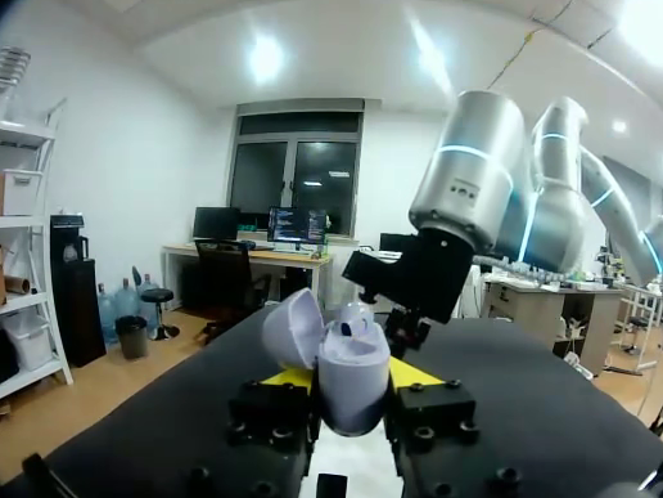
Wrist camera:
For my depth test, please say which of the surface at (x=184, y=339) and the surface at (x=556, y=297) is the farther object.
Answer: The surface at (x=184, y=339)
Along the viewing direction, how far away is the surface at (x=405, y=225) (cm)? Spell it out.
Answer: Two hundred eighty-two centimetres
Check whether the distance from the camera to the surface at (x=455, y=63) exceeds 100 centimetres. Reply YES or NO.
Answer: YES
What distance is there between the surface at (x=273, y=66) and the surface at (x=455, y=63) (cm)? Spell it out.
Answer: One hundred sixty-eight centimetres
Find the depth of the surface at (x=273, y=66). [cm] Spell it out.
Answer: Two hundred fourteen centimetres
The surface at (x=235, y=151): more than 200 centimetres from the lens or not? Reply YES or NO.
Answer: YES
